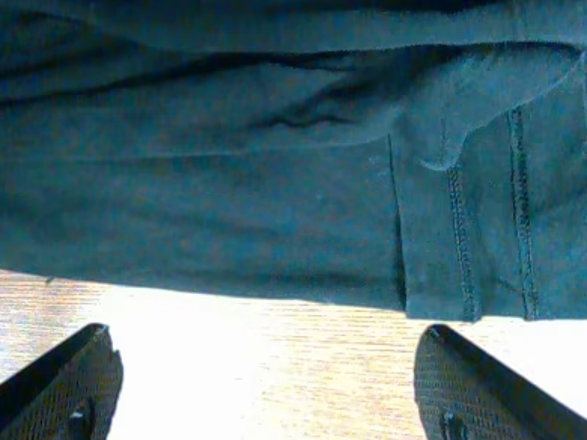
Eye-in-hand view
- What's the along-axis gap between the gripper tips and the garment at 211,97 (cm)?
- Moving straight along its axis, the tool tip reaches the level of the garment at 211,97 after 12.8 cm.
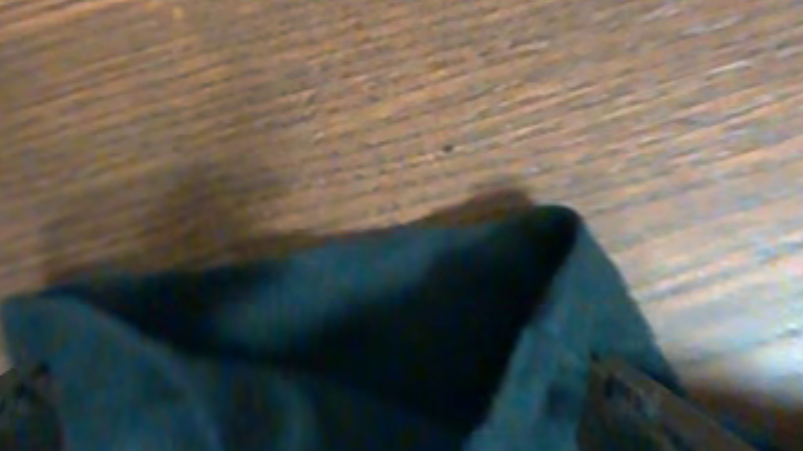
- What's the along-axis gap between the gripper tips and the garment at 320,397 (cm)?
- Moving straight along its axis, the tool tip reaches the level of the garment at 320,397 after 3.4 cm.
